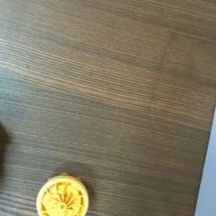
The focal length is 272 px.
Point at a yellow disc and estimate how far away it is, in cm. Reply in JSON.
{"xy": [63, 201], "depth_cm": 26.7}
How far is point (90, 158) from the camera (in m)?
0.299
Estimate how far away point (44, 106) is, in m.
0.295
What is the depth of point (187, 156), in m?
0.315
